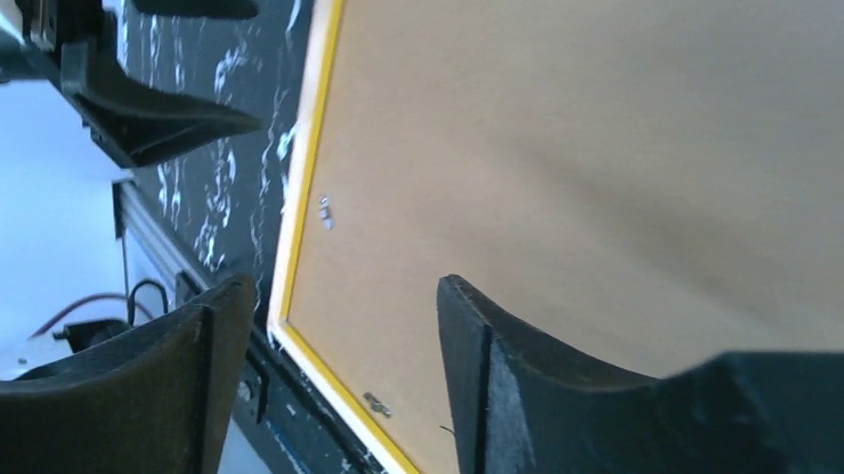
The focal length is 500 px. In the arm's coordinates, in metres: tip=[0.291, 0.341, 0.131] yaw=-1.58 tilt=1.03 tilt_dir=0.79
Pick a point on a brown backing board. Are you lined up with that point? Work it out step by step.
Brown backing board: pixel (583, 153)
Spot straight below the gripper: (542, 227)
Gap right in the picture: about 0.016 m
Gap up in the picture: about 0.034 m
Picture right, in the arm's axes = (cos(yaw), sin(yaw)) = (cos(-1.58), sin(-1.58)) = (-0.009, -1.000)
Picture up, in the arm's axes = (-sin(yaw), cos(yaw)) = (1.000, -0.009)
Move = gap right * picture right + gap up * picture up = 0.016 * (-0.009, -1.000) + 0.034 * (1.000, -0.009) = (0.034, -0.016) m
Target = tip + move = (0.291, 0.341) + (0.034, -0.016) = (0.325, 0.325) m
Length of the move = sqrt(0.034^2 + (-0.016)^2) = 0.038 m
Lined up (within 0.02 m)? 0.038 >= 0.02, so no
